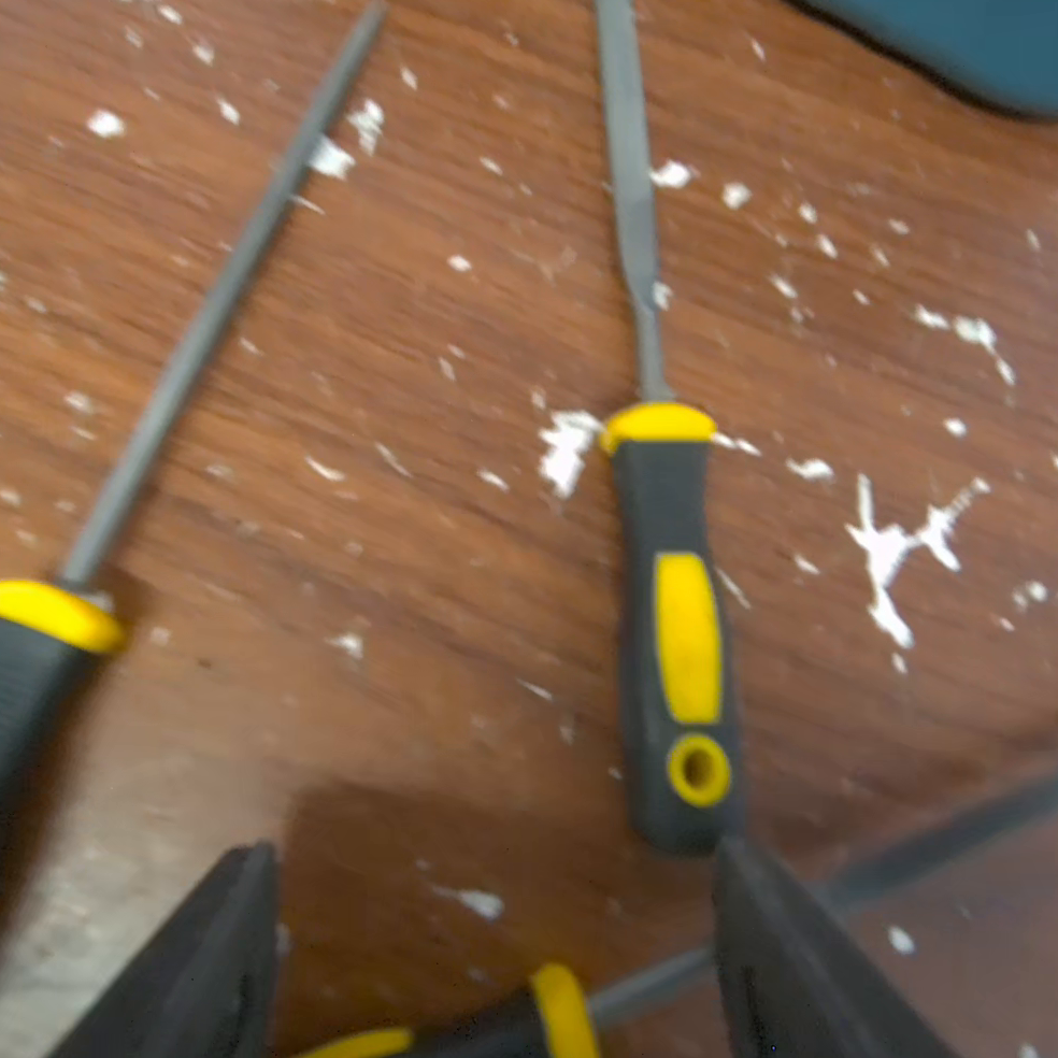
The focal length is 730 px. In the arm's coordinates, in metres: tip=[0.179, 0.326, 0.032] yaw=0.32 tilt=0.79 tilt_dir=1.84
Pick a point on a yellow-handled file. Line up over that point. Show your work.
Yellow-handled file: at (452, 1055)
Spot straight below the gripper: (450, 872)
Offset right in the image ≈ 0.000 m
Offset up in the image ≈ -0.019 m
Image right, in the arm's axes = (cos(yaw), sin(yaw)) = (cos(0.32), sin(0.32)) = (0.949, 0.315)
Image up, in the arm's axes = (-sin(yaw), cos(yaw)) = (-0.315, 0.949)
Move = offset right × image right + offset up × image up = 0.000 × (0.949, 0.315) + (-0.019) × (-0.315, 0.949) = (0.006, -0.018) m
Target = tip + move = (0.179, 0.326) + (0.006, -0.018) = (0.185, 0.308) m
Distance to move = √(0.006² + (-0.018)²) = 0.019 m
Lined up before the move (within 0.02 m)? 0.019 < 0.02, so yes
